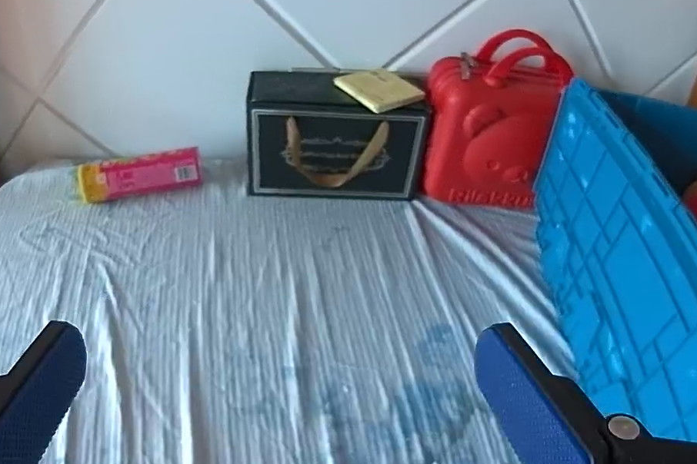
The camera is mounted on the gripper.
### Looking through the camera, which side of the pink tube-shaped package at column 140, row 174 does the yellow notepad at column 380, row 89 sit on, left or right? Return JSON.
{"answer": "right"}

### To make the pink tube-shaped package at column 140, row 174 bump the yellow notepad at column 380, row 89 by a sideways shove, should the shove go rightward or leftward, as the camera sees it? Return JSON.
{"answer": "rightward"}

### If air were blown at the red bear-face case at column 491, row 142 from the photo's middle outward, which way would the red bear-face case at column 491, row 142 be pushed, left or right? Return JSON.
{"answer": "right"}

